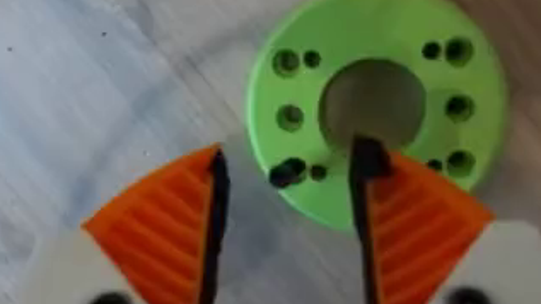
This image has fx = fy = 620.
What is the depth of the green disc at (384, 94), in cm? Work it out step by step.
Actual span ~ 9.1 cm
Edges: (251, 138), (497, 57)
Apparent span = sqrt((497 - 251)**2 + (138 - 57)**2) = 259 px
Depth = focal length * actual span / apparent span = 620 * 9.1 / 259 = 21.8 cm
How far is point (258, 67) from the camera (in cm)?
22.6
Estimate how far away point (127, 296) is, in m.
0.150
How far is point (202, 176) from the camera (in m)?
0.187
